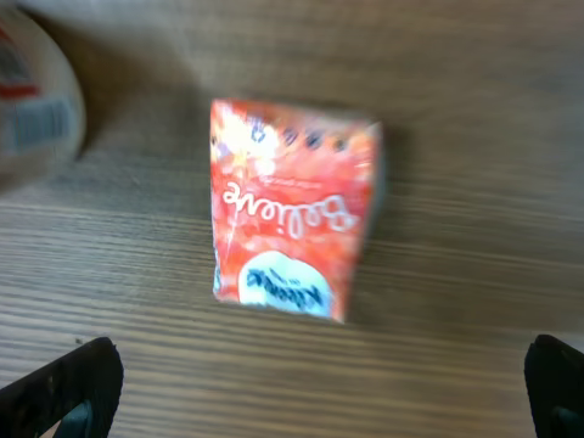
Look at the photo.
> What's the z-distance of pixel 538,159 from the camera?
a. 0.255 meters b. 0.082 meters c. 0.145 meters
c
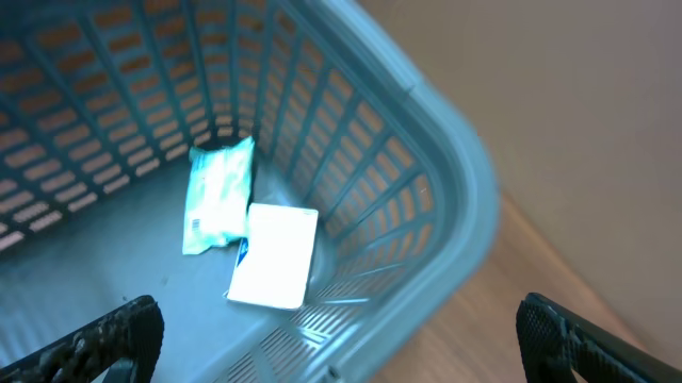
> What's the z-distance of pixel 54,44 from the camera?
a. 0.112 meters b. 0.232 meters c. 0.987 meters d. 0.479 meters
b
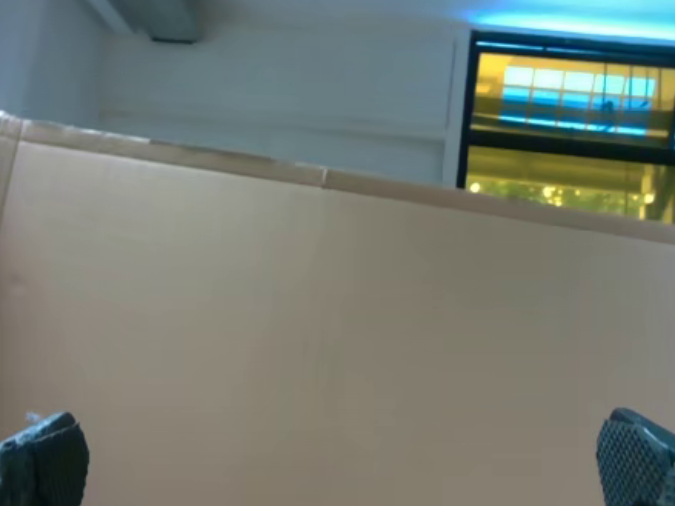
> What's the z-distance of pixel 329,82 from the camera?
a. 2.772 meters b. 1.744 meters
a
